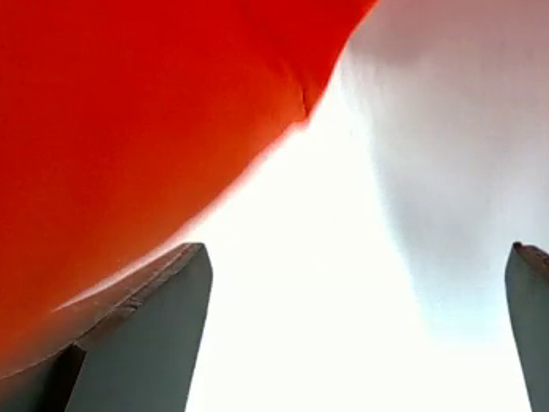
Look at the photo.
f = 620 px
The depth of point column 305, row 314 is 25 centimeters.
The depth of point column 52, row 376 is 8 centimeters.
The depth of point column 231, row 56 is 20 centimeters.
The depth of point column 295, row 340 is 26 centimeters.
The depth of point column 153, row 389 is 12 centimeters.
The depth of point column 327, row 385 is 26 centimeters.
